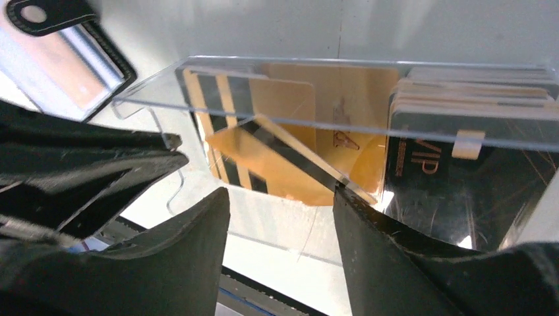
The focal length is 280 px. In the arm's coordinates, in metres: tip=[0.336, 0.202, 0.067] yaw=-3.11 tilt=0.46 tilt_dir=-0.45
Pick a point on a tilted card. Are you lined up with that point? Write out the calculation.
Tilted card: at (277, 161)
Where the gripper would land: (286, 182)
Error right in the image ≈ -0.003 m
Error up in the image ≈ 0.017 m
Image right, in the arm's axes = (cos(yaw), sin(yaw)) = (cos(-3.11), sin(-3.11)) = (-1.000, -0.032)
Image up, in the arm's axes = (-sin(yaw), cos(yaw)) = (0.032, -1.000)
Move = error right × image right + error up × image up = -0.003 × (-1.000, -0.032) + 0.017 × (0.032, -1.000) = (0.004, -0.017) m
New position = tip + move = (0.336, 0.202) + (0.004, -0.017) = (0.340, 0.185) m
Length of the move = √(0.004² + (-0.017)²) = 0.017 m
Lined up (within 0.02 m)? 0.017 < 0.02, so yes
